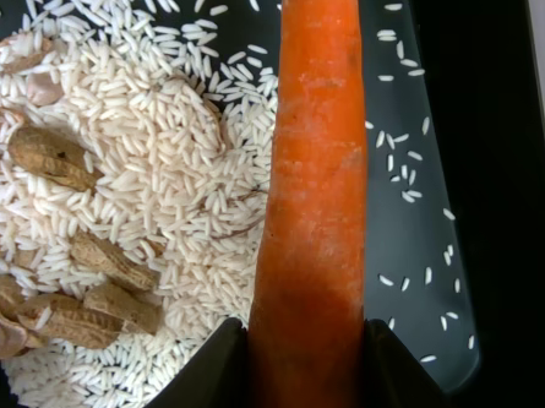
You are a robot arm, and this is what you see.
Input: how much sideways and how much vertical for the gripper to target the carrot at (306,310)
Output: right: 2 mm / up: 16 mm
